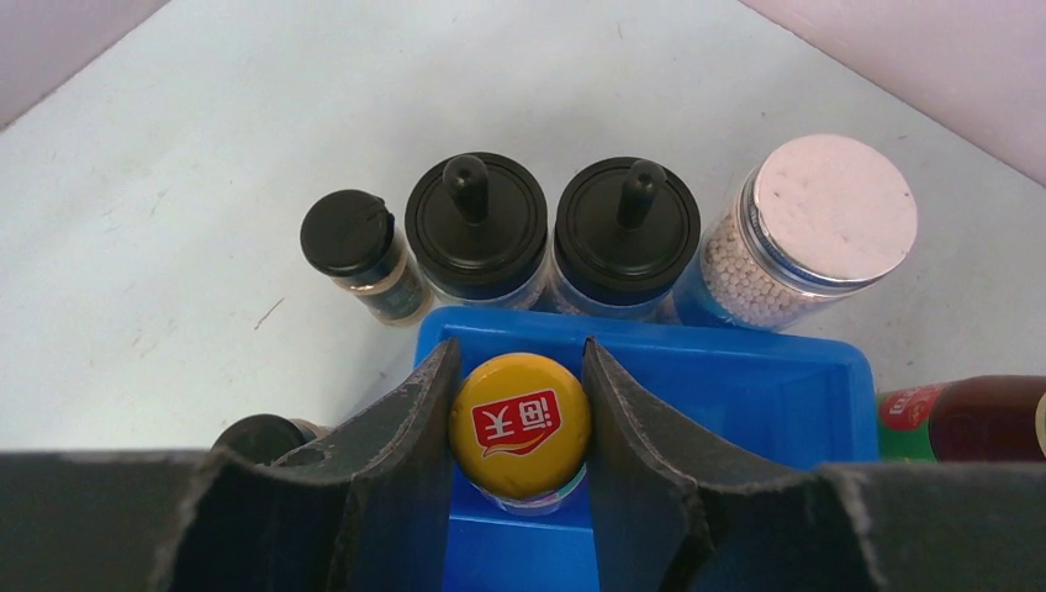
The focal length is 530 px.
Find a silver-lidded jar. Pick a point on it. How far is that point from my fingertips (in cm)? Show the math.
Where the fingertips would meet: pixel (521, 356), depth ≈ 14.9 cm
Silver-lidded jar: pixel (812, 237), depth ≈ 18.0 cm
Forward = object depth - fingertip depth = 18.0 - 14.9 = 3.1 cm
Right of the fingertips ≈ 9.8 cm
Down from the fingertips ≈ -3.7 cm
Distance = √(forward² + right² + down²) = √(3.1² + 9.8² + (-3.7)²) = 10.9 cm
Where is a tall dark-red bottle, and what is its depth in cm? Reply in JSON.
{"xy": [975, 418], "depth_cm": 20.6}
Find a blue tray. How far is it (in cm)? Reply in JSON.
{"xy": [775, 389], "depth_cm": 27.5}
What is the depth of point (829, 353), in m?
0.232
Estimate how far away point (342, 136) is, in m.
0.365
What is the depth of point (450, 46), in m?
0.384
